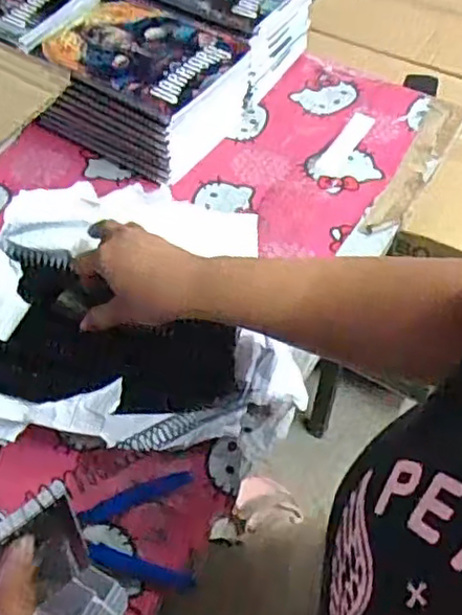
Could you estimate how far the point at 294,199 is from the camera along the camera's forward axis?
0.747 metres

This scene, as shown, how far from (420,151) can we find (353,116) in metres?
0.093

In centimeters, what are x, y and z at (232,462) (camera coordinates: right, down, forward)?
(0.1, 12.8, 57.2)

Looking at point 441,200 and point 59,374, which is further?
point 441,200

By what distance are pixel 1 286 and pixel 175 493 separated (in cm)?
23.1

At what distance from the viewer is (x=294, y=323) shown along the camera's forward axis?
0.492 metres

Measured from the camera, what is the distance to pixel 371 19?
50.40 inches

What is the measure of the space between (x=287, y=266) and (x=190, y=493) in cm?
20.3

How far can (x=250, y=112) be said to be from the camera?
831mm

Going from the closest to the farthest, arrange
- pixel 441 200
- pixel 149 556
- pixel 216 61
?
pixel 149 556 < pixel 216 61 < pixel 441 200

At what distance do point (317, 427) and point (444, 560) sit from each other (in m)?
1.170

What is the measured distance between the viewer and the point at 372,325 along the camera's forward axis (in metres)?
0.477

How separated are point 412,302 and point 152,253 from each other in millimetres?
199

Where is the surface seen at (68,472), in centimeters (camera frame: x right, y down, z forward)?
(-13.3, 13.4, 56.0)

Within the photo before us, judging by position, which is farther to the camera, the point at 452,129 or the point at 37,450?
the point at 452,129

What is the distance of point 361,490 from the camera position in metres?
0.287

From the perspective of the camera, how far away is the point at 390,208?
748 millimetres

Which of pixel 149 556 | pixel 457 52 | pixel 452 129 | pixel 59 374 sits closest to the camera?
pixel 149 556

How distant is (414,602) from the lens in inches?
9.36

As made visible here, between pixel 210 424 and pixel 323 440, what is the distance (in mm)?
880

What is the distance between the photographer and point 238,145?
0.806 m

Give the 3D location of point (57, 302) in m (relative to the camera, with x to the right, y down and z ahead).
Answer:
(-0.153, -0.004, 0.596)

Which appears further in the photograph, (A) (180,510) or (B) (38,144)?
(B) (38,144)
